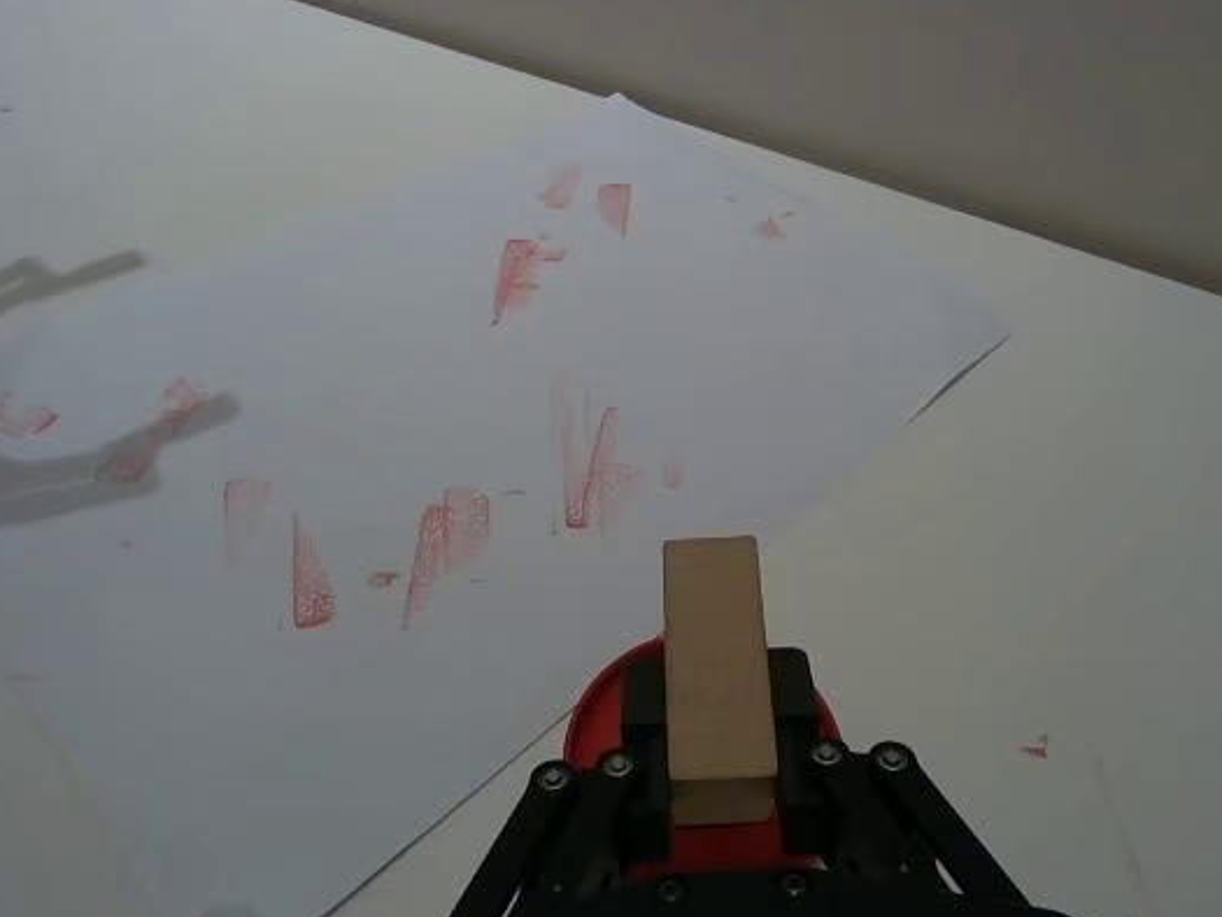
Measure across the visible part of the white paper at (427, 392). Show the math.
Actual span ~ 30.7 cm
Edges: (39, 717), (715, 153)
Span in pixels = sqrt((715 - 39)**2 + (717 - 153)**2) = 880 px
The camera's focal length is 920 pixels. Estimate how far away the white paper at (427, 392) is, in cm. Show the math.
Distance = focal length * actual span / span in pixels = 920 * 30.7 / 880 = 32.1 cm
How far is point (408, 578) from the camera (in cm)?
24.7
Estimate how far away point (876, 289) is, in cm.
34.3
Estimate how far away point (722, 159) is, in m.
0.39
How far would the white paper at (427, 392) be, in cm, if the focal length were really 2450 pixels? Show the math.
Distance = focal length * actual span / span in pixels = 2450 * 30.7 / 880 = 85.5 cm
